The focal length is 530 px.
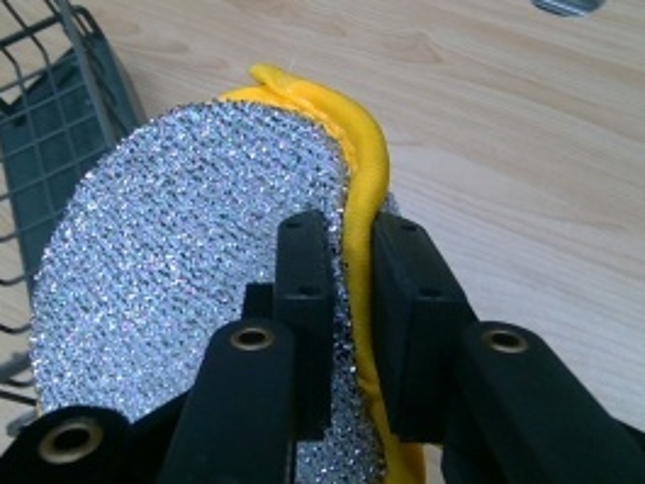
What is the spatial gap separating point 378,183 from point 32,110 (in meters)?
0.31

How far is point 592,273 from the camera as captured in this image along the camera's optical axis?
26.1 centimetres

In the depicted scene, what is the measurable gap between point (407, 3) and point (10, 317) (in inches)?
12.60

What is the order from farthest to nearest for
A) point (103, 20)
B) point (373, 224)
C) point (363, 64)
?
point (103, 20) → point (363, 64) → point (373, 224)

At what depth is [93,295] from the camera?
0.10 meters

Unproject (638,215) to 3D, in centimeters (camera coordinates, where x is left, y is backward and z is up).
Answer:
(-15.9, -27.1, 1.4)

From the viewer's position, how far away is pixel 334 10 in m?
0.37

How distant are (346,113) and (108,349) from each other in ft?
0.22

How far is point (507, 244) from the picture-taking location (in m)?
0.27

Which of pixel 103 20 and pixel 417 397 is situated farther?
pixel 103 20

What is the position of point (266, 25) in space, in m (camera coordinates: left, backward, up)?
(0.040, -0.369, 0.152)

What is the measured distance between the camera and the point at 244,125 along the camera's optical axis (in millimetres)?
106

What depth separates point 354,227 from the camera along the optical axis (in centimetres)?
9.7

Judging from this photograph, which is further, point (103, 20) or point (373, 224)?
point (103, 20)

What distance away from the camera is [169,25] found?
0.38m

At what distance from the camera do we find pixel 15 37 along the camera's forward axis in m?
0.31

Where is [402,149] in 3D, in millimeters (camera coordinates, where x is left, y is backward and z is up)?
(-46, -308, 54)

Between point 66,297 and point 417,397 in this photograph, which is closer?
point 417,397

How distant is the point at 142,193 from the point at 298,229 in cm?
3.7

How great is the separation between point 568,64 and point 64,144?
308mm

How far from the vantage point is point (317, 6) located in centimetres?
37.1

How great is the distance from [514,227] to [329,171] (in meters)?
0.20

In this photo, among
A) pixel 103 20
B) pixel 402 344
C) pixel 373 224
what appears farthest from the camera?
pixel 103 20
